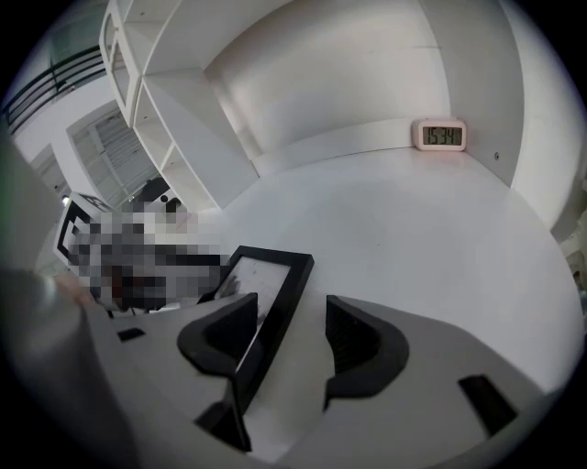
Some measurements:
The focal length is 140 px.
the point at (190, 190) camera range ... 535 mm.
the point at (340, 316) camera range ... 70 mm.
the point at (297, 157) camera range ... 438 mm.
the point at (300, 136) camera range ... 436 mm.
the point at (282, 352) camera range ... 87 mm.
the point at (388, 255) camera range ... 114 mm.
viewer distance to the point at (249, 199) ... 376 mm.
